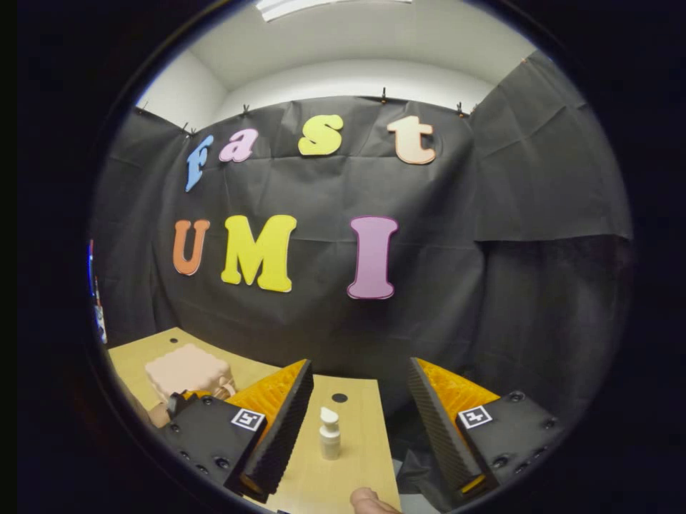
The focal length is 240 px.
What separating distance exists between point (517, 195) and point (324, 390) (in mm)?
1019

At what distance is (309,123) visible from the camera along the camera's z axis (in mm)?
850

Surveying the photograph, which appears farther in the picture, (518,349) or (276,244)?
(276,244)

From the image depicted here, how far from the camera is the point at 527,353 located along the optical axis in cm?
45.0

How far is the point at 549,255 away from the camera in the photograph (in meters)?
0.448

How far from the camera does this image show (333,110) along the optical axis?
0.848 metres

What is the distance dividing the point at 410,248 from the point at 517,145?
624 millimetres

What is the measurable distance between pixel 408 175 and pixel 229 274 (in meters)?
0.831

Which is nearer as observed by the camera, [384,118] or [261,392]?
[261,392]

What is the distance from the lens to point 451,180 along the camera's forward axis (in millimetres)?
764

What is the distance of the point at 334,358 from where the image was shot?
2.485 ft

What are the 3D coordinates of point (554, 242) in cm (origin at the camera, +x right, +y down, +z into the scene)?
(60.8, -5.4, 43.0)

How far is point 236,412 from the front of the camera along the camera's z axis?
0.213ft

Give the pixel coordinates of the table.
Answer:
[360, 471]

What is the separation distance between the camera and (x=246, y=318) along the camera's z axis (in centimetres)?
80.5

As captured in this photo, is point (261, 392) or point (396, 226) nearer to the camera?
point (261, 392)

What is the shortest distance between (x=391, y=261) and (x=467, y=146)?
0.700 meters

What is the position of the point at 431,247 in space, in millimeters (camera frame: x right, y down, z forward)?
(320, -41, 762)
